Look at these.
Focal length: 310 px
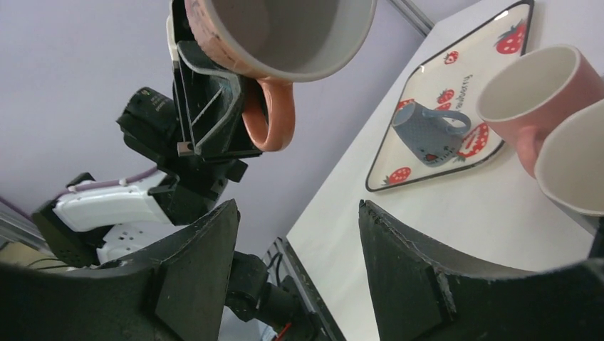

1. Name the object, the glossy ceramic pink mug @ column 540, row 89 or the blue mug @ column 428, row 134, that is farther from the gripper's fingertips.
The blue mug.
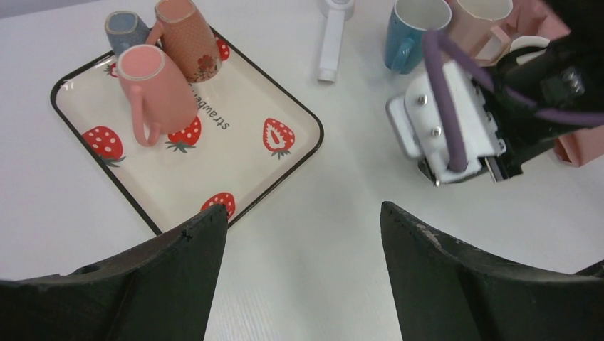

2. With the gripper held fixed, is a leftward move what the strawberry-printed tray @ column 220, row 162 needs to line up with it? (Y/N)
N.
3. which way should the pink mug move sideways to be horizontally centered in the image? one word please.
Right.
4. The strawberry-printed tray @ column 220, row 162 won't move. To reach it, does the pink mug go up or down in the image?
Down.
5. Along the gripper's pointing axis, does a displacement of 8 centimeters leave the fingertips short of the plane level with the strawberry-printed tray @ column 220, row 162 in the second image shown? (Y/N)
Y.
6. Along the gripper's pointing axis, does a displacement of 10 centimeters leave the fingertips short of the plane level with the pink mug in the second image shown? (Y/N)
Y.
